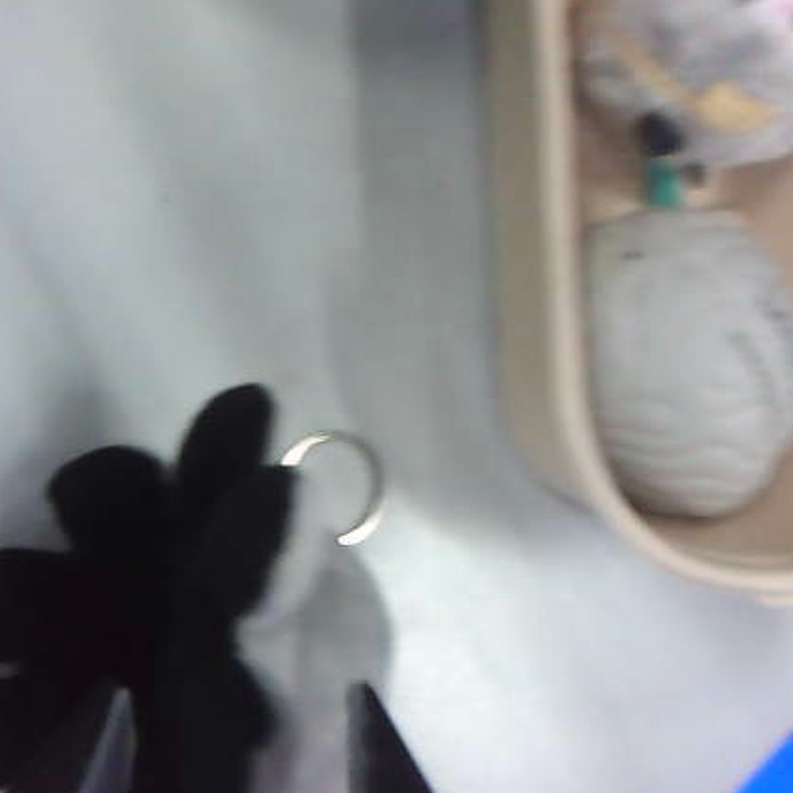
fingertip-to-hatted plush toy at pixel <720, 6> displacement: Right by 93 mm, up by 56 mm, forward by 132 mm
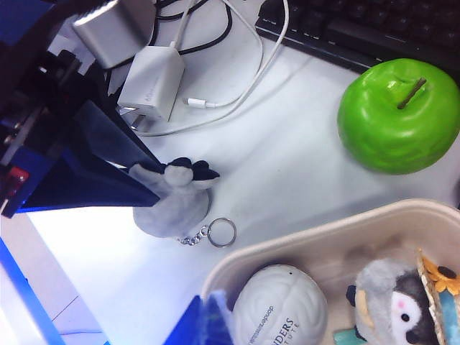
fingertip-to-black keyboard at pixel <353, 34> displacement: Right by 105 mm, up by 36 mm, forward by 238 mm
